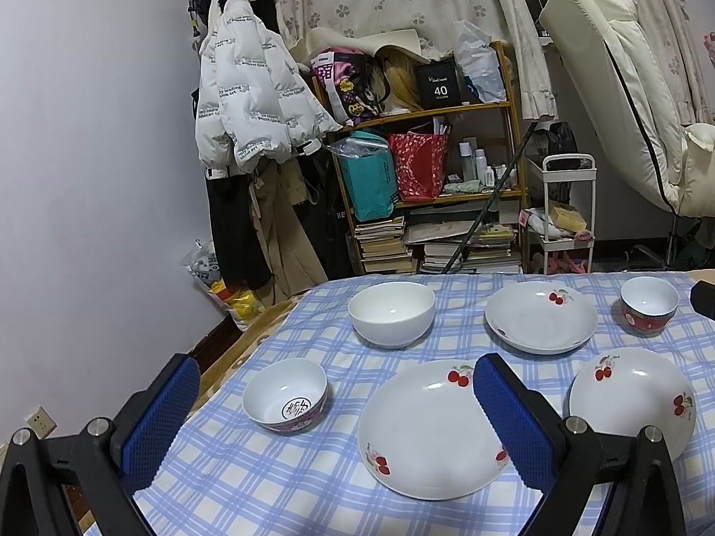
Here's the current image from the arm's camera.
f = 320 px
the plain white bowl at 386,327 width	13.0 centimetres
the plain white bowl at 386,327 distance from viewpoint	43.5 centimetres
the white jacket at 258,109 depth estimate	84.8 centimetres
